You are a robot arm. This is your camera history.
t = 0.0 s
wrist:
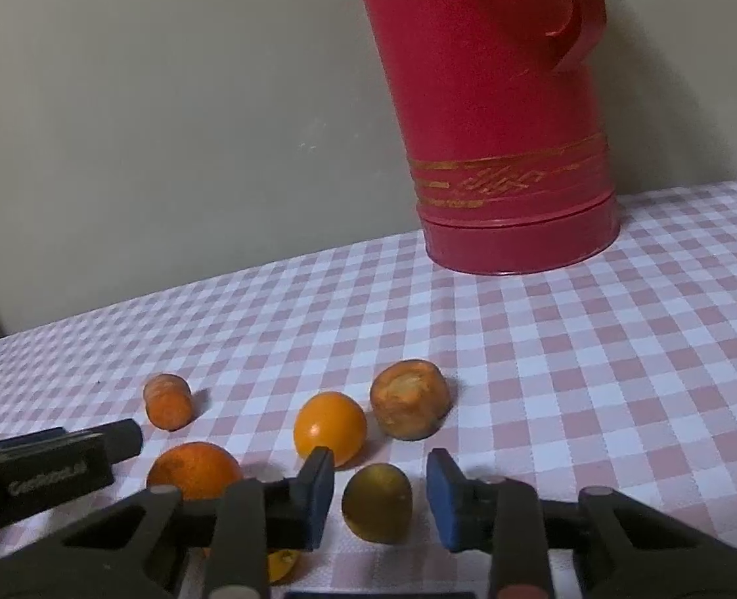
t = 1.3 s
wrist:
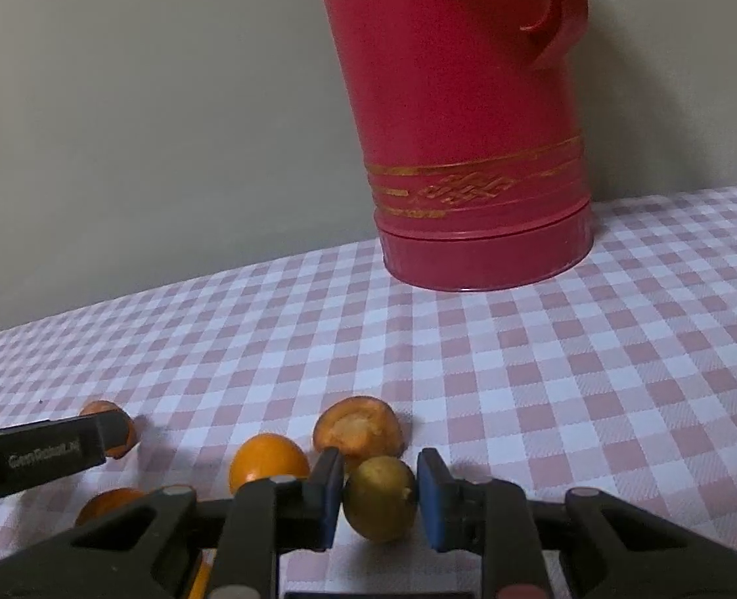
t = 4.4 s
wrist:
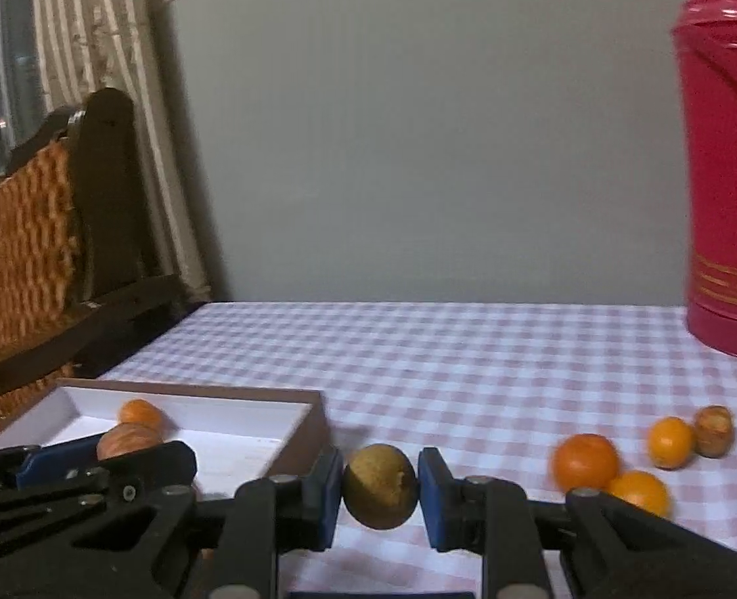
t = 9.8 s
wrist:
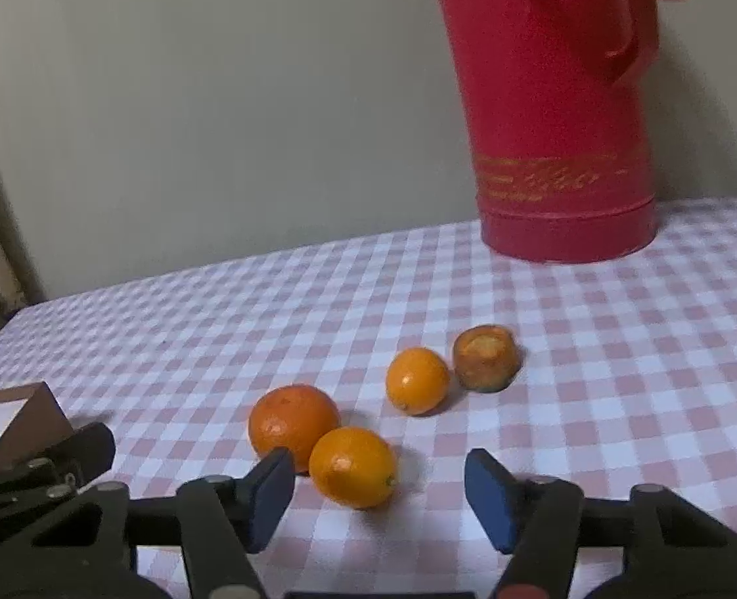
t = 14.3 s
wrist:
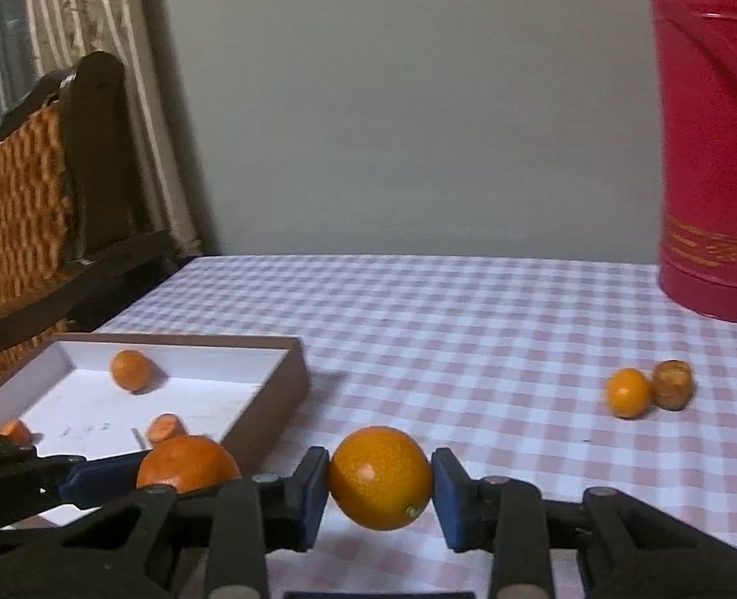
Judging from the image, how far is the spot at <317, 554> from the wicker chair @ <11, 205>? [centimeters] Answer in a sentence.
The Euclidean distance from the spot at <317, 554> to the wicker chair @ <11, 205> measures 92.0 centimetres.

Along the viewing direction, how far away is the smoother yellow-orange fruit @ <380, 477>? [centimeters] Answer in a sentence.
The smoother yellow-orange fruit @ <380, 477> is at a depth of 12.5 centimetres.

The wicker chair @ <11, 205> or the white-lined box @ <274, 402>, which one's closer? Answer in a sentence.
Between the white-lined box @ <274, 402> and the wicker chair @ <11, 205>, the one that comes first in depth is the white-lined box.

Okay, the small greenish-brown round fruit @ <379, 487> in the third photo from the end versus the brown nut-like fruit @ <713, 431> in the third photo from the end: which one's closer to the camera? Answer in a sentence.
For the small greenish-brown round fruit @ <379, 487> in the third photo from the end versus the brown nut-like fruit @ <713, 431> in the third photo from the end, closer to the camera is the small greenish-brown round fruit.

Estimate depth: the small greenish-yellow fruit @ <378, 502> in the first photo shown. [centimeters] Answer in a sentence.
The distance between the lens and the small greenish-yellow fruit @ <378, 502> in the first photo shown is 14.9 centimetres.

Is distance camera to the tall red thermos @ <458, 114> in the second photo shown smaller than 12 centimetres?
No

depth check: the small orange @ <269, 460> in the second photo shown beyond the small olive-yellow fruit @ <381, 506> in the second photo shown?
Yes

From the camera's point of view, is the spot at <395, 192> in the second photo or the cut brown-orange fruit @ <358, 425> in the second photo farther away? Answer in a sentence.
Of the cut brown-orange fruit @ <358, 425> in the second photo and the spot at <395, 192> in the second photo, the one sitting further away is the spot at <395, 192> in the second photo.

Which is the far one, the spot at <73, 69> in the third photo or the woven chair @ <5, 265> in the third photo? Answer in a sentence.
Out of the spot at <73, 69> in the third photo and the woven chair @ <5, 265> in the third photo, the one further from the camera is the woven chair @ <5, 265> in the third photo.

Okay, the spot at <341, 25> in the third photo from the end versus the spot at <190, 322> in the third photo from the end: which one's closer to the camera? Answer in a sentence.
In the depth comparison of the spot at <341, 25> in the third photo from the end and the spot at <190, 322> in the third photo from the end, the closer one is the spot at <341, 25> in the third photo from the end.

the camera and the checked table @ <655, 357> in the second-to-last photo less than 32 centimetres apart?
Yes

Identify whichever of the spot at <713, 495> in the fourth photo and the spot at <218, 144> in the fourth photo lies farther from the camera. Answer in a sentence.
Comparing the spot at <218, 144> in the fourth photo and the spot at <713, 495> in the fourth photo, the more distant object is the spot at <218, 144> in the fourth photo.

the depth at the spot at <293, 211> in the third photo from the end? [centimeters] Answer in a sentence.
The spot at <293, 211> in the third photo from the end sits 69.6 centimetres from the camera.

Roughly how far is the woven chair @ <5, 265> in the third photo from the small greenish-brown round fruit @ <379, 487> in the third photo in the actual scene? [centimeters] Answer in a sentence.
The vector from the woven chair @ <5, 265> in the third photo to the small greenish-brown round fruit @ <379, 487> in the third photo has a length of 103.6 centimetres.

